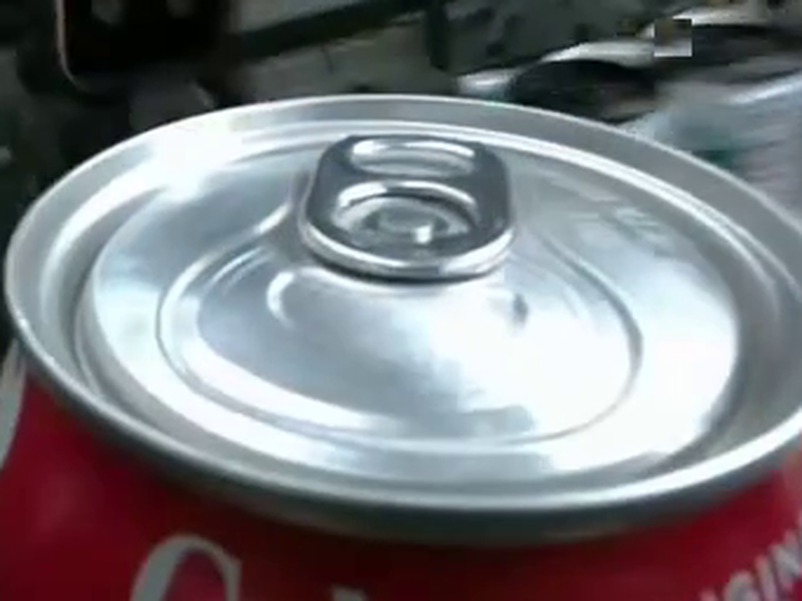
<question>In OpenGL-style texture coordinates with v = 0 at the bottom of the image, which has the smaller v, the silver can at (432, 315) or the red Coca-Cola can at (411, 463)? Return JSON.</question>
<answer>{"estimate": "the red Coca-Cola can"}</answer>
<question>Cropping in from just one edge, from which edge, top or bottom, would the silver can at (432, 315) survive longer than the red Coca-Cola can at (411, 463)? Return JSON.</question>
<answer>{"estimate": "bottom"}</answer>
